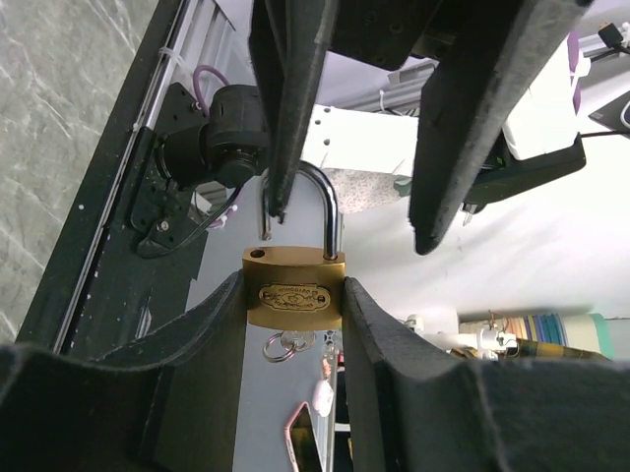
How do the point at [605, 342] and the point at [389, 349] compare, which is closer to the camera?
Answer:
Of the point at [605, 342] and the point at [389, 349], the shallower in depth is the point at [389, 349].
Tell me the distance from the viewpoint to the point at [162, 323].
Answer:
Seen from the camera, the point at [162, 323] lies at a depth of 40.2cm.
How far is the point at [538, 33] located from the point at [605, 342]?
Answer:
The point at [538, 33] and the point at [605, 342] are 226.6cm apart.
Need to know how much deeper the point at [322, 360] is than the point at [538, 33].
Answer:
In this image, the point at [322, 360] is behind the point at [538, 33] by roughly 65.3cm.
